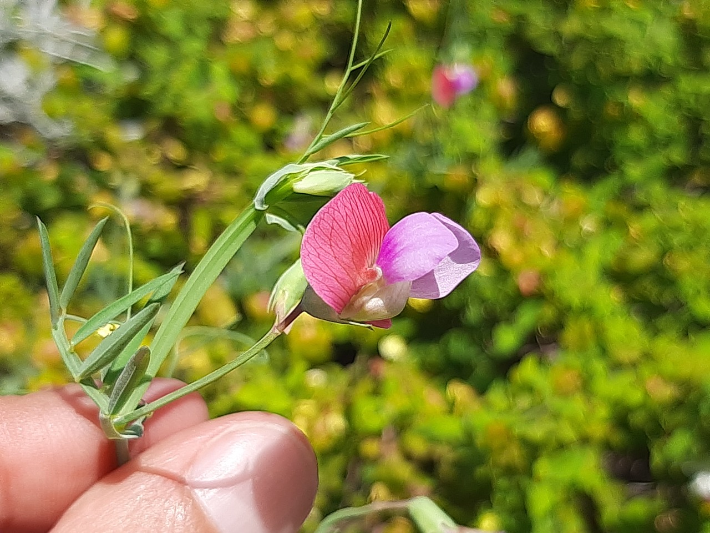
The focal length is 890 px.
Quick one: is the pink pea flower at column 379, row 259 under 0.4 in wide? no
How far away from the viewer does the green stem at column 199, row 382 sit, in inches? It's roughly 4 in from the lens.
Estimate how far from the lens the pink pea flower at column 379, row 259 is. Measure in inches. Roughly 5 in from the viewpoint.
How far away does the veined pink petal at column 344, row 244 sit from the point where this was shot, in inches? Maybe 4 in.
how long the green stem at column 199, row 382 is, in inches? 1 in or so.
